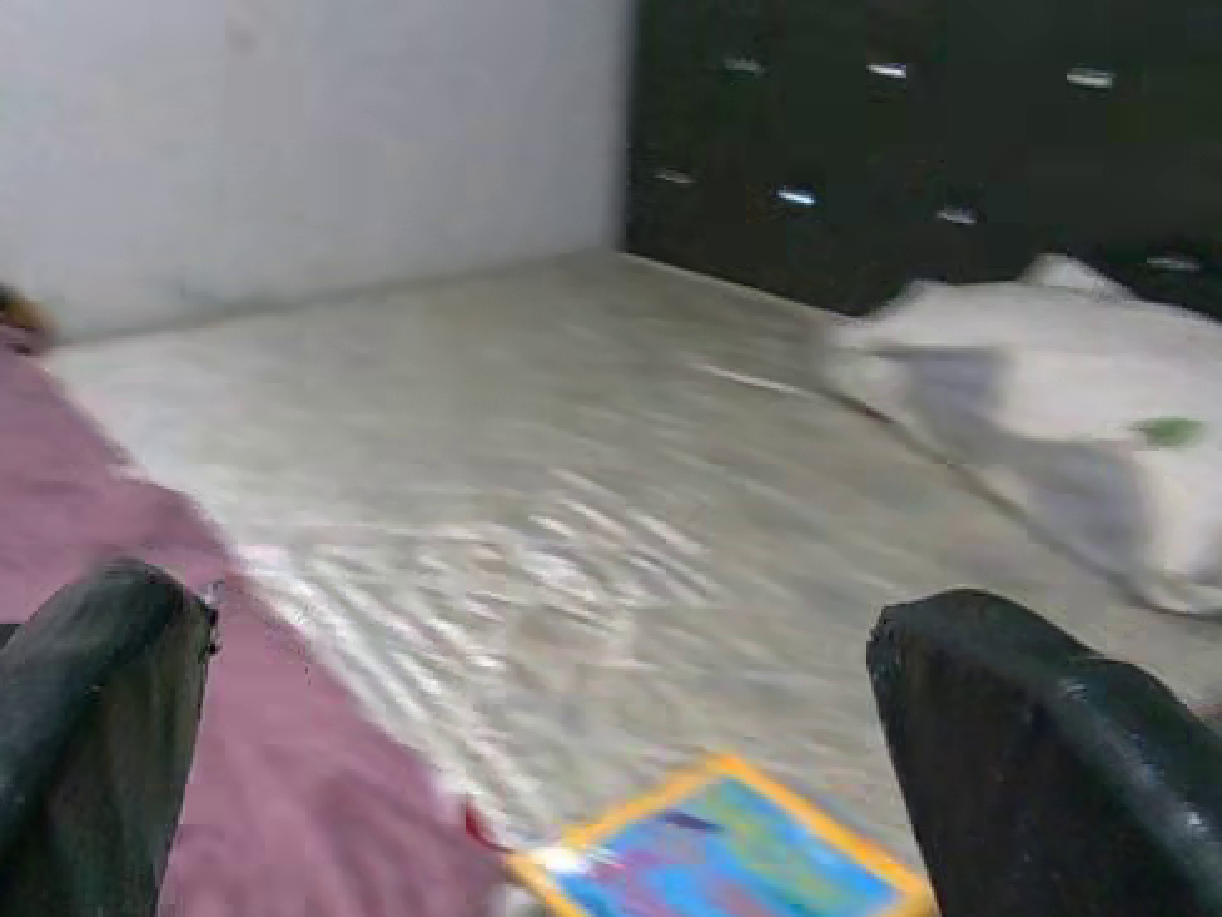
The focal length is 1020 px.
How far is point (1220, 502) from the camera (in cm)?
77.6
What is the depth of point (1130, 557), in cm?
83.9
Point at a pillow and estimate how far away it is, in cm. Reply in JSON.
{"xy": [1108, 409], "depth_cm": 87.2}
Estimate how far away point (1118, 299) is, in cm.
102.3
